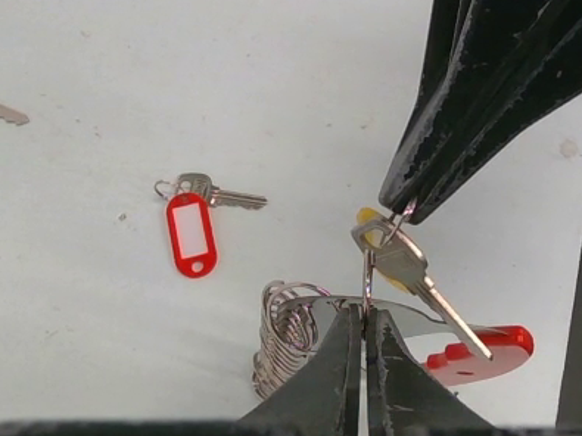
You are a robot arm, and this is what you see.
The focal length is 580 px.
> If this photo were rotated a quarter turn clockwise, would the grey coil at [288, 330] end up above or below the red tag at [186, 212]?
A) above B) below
B) below
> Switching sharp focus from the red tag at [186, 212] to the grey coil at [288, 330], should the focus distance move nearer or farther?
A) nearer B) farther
A) nearer
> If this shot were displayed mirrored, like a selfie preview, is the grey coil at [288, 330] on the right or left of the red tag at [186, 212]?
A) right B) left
B) left
